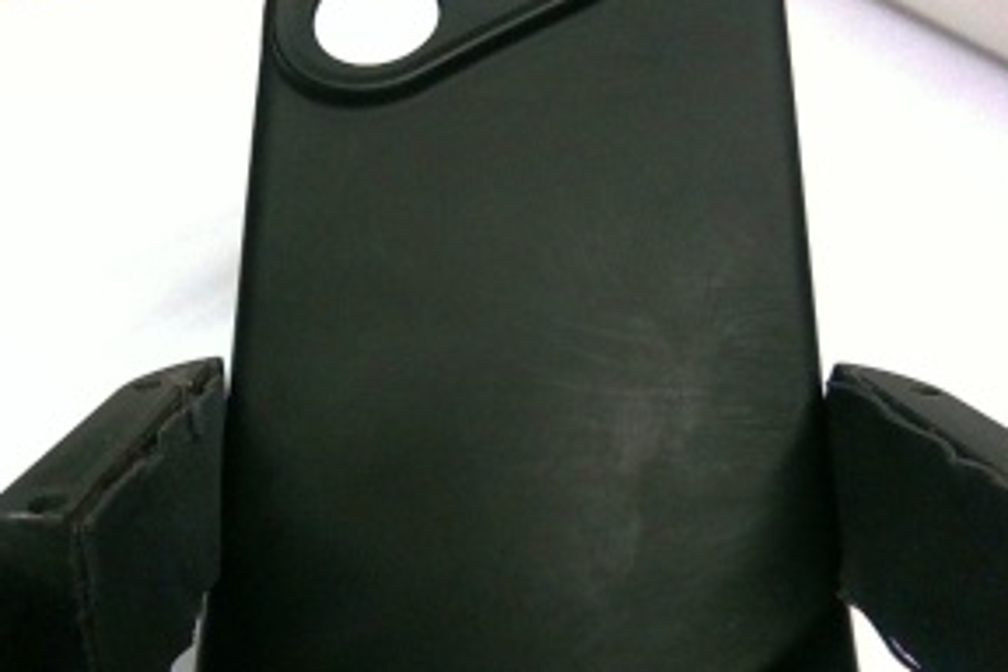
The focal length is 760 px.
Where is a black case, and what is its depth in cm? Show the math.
Position in the image: (526, 610)
Edges: (236, 379), (817, 379)
Apparent span = 817 - 236 = 581 px
Actual span ≈ 6.7 cm
Distance from the camera = focal length * actual span / apparent span = 760 * 6.7 / 581 = 8.8 cm
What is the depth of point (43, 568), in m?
0.061
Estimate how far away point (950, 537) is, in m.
0.071
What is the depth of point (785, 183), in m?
0.094
